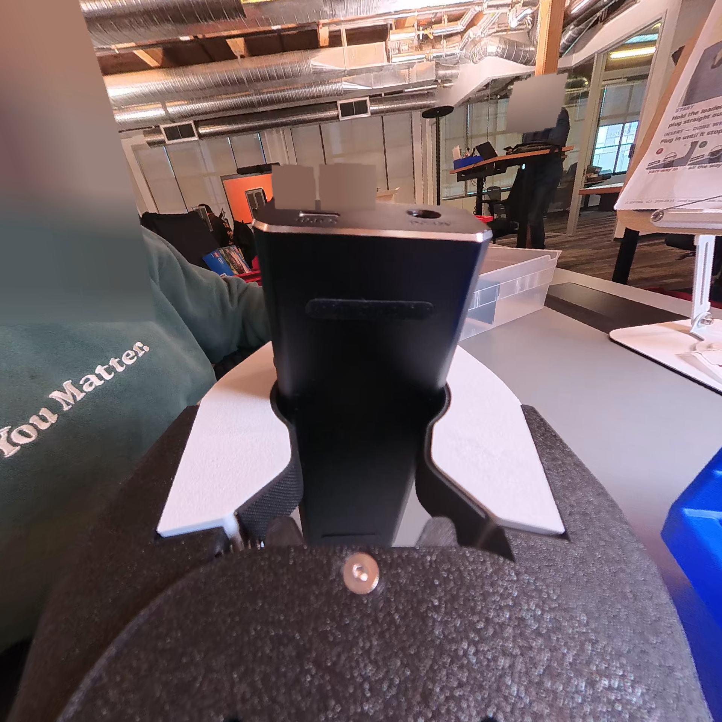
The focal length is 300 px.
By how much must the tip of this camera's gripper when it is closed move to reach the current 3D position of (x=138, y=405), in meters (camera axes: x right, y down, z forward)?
(-0.197, 0.048, 0.126)

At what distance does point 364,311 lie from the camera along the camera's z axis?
0.071m

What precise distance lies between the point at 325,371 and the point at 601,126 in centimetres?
704.8

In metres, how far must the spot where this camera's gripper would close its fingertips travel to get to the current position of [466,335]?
0.387

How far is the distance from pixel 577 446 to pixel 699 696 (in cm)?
27.4

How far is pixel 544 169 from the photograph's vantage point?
303.0 cm

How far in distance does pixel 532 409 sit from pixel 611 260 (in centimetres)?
463.0

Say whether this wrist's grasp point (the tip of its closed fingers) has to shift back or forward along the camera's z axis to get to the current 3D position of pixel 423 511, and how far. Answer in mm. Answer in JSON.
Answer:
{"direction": "forward", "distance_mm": 90}

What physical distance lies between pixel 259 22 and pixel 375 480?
14.208 feet

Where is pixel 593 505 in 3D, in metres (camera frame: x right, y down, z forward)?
(0.049, 0.030, 0.064)

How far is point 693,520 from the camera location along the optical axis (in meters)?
0.153

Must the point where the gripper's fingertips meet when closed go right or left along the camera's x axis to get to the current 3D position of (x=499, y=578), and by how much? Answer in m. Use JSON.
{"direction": "right", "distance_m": 0.023}

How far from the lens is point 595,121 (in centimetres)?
459.6

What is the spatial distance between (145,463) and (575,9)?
5.422 meters

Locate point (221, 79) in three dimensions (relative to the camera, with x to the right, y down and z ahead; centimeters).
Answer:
(-207.7, -419.6, 451.6)

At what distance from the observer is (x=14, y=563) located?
0.160 m

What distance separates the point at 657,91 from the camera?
3543 mm

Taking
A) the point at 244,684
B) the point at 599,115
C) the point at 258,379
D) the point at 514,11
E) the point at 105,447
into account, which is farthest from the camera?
the point at 599,115

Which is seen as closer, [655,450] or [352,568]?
[352,568]

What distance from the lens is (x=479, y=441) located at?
0.078 metres

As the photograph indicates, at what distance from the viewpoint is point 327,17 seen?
9.488 ft

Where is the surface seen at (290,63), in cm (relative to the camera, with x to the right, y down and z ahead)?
(-105.4, -444.5, 453.0)

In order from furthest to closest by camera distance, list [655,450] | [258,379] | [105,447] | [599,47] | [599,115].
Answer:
1. [599,115]
2. [599,47]
3. [655,450]
4. [105,447]
5. [258,379]

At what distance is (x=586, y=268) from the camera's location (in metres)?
3.393

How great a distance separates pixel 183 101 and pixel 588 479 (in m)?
7.036

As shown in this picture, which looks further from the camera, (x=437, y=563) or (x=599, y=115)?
(x=599, y=115)
